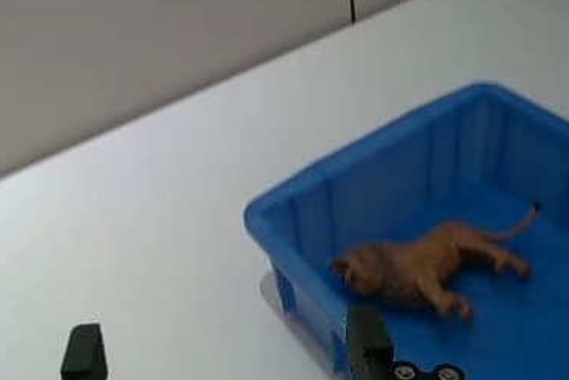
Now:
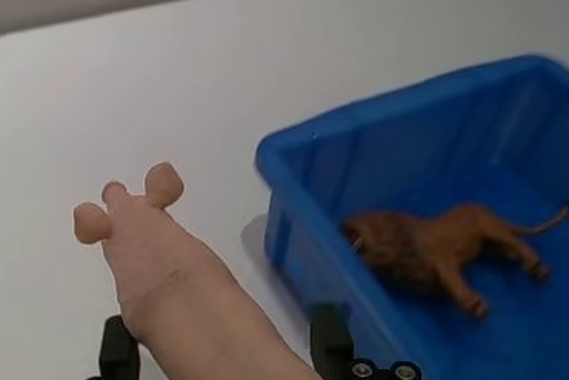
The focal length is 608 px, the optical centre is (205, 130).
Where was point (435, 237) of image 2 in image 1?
[413, 258]
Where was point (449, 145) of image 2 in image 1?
[423, 175]
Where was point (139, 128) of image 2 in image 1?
[165, 213]
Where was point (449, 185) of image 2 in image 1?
[436, 209]
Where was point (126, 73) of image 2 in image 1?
[150, 168]
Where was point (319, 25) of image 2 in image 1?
[310, 90]
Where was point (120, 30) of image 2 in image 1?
[141, 132]
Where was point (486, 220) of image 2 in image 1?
[460, 235]
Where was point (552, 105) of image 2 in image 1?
[503, 122]
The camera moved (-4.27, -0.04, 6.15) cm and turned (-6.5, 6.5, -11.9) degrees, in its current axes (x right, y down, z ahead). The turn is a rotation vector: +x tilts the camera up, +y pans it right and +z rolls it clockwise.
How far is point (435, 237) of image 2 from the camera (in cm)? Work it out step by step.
Same point in image 1: (413, 258)
Lens distortion: small
Without the rotation = (413, 258) rotated by (6.5, -6.5, 11.9) degrees = (314, 216)
Parallax in x = 314 - 435 = -121 px
Pixels from centre = 314 - 205 = 109 px
Depth = (focal length * move right - pixels from centre * move ahead) / parallax = (608 * (-4.27) - 109 * 6.15) / (-121) = (-2596.16 - 670.35) / (-121) = -3266.51 / (-121) = 27.0 cm
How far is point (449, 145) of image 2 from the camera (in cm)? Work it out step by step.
Same point in image 1: (423, 175)
Lens distortion: small
Without the rotation = (423, 175) rotated by (6.5, -6.5, 11.9) degrees = (341, 141)
Parallax in x = 341 - 449 = -108 px
Pixels from centre = 341 - 205 = 136 px
Depth = (focal length * move right - pixels from centre * move ahead) / parallax = (608 * (-4.27) - 136 * 6.15) / (-108) = (-2596.16 - 836.4) / (-108) = -3432.56 / (-108) = 31.8 cm
